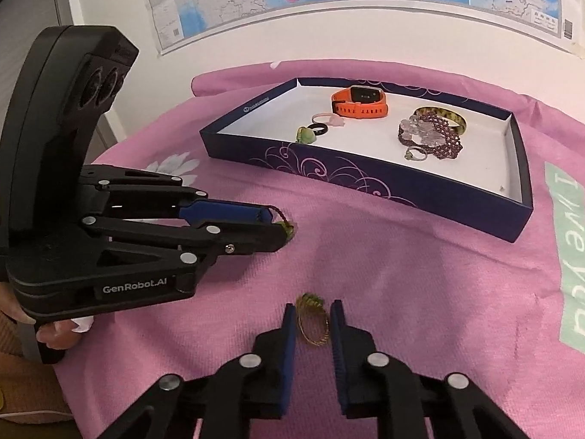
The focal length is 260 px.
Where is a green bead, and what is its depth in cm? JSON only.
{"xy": [312, 323], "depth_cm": 12.6}
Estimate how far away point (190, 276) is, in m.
0.093
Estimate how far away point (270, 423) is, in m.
0.096
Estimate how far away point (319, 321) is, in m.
0.127
